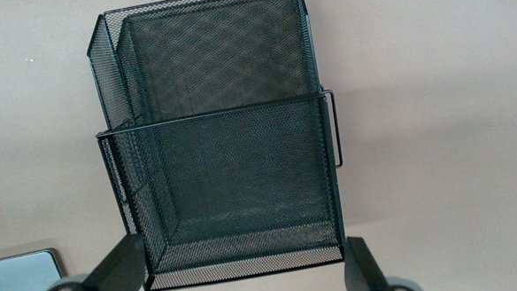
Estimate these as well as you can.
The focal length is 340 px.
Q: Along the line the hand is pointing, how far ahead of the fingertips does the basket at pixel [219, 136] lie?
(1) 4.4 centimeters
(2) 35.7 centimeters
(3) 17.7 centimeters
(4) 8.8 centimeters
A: 2
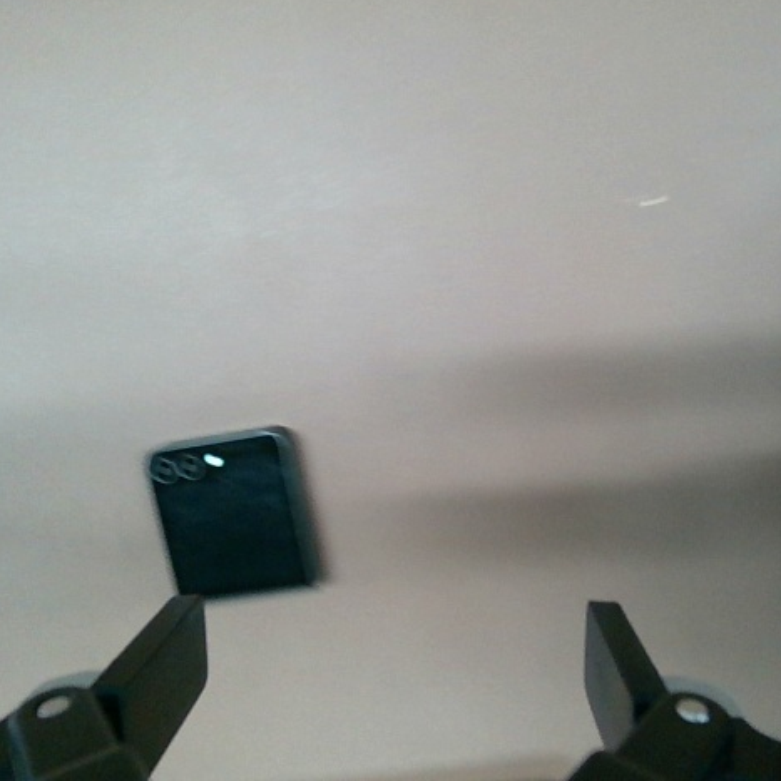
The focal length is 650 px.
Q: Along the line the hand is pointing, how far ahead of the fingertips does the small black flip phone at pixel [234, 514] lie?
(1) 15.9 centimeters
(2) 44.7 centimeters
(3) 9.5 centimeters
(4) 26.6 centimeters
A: 1
